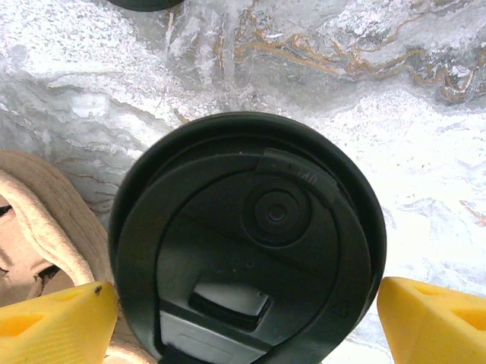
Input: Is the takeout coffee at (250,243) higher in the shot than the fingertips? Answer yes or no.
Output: yes
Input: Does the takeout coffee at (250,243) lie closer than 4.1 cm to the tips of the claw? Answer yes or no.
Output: yes
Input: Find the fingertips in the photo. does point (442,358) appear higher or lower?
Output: lower
